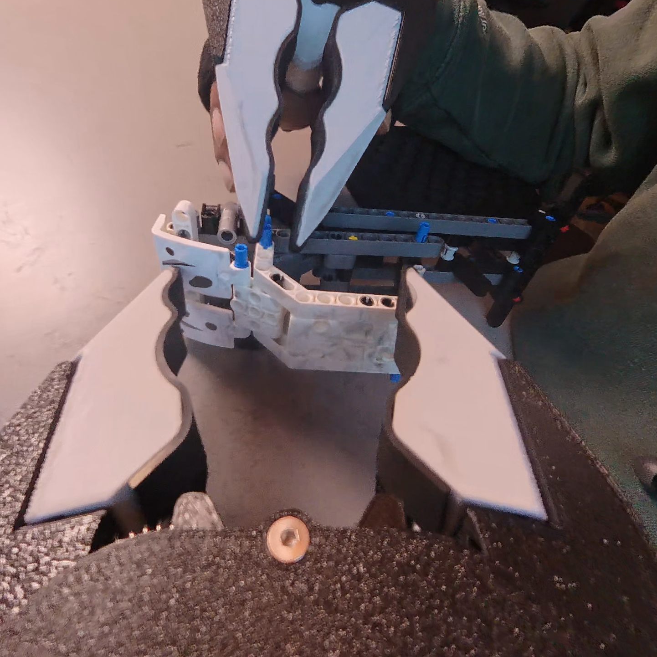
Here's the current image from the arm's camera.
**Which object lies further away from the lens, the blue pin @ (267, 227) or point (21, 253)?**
point (21, 253)

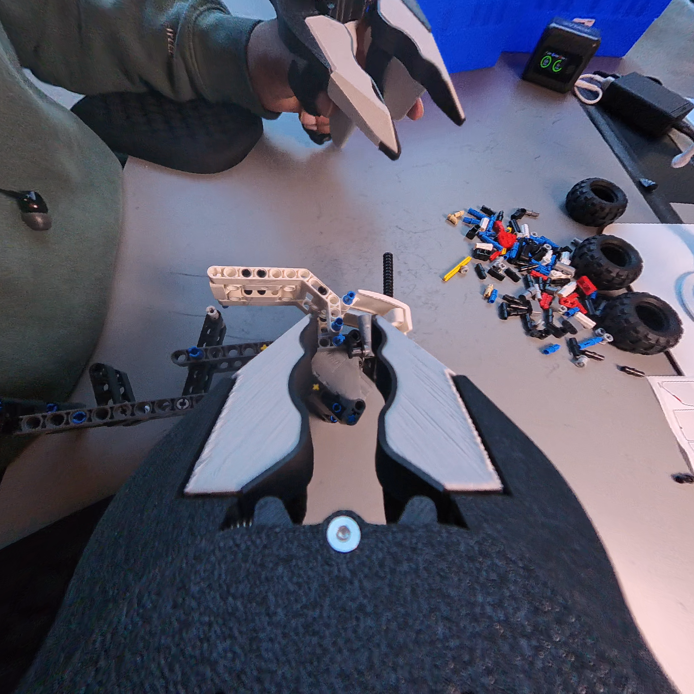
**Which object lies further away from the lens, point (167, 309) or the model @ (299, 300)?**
point (167, 309)

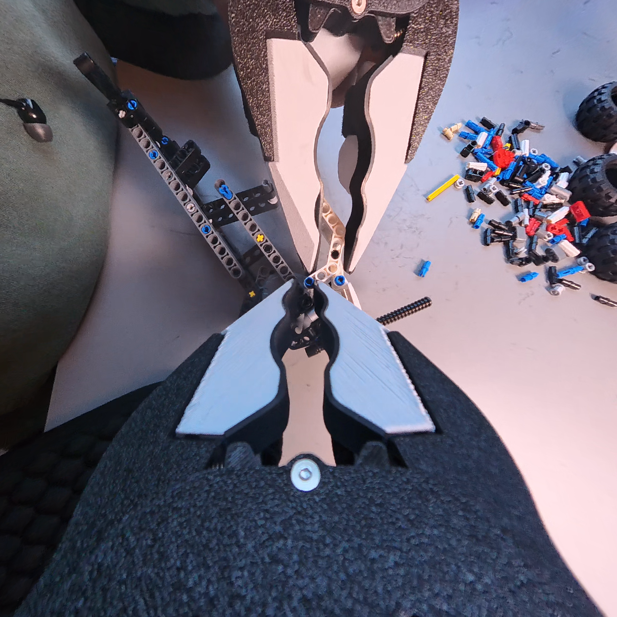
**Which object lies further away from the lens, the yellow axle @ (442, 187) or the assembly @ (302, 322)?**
yellow axle

